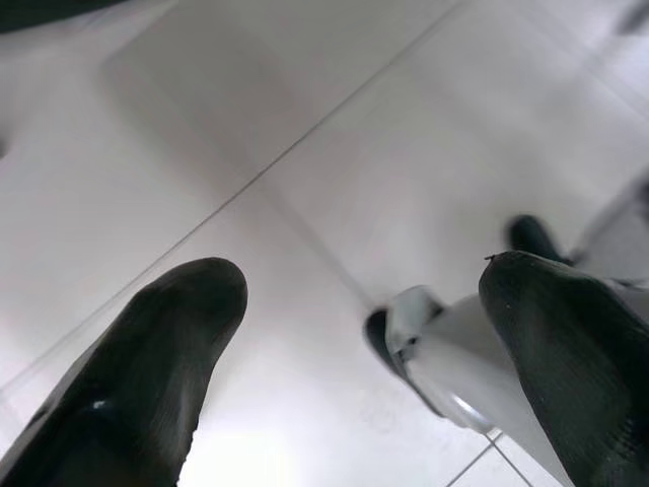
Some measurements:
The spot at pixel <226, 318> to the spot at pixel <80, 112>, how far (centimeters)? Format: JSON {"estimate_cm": 94.8}
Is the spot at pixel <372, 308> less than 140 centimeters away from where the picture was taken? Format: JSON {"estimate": true}
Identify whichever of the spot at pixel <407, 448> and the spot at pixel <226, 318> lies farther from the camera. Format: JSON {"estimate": "spot at pixel <407, 448>"}
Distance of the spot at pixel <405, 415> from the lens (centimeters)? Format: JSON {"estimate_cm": 61.5}
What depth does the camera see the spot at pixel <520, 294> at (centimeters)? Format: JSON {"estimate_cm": 8.5}
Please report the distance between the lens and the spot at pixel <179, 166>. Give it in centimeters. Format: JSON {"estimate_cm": 78.5}
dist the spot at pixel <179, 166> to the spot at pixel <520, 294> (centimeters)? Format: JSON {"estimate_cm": 78.7}
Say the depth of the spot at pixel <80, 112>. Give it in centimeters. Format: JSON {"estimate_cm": 84.7}
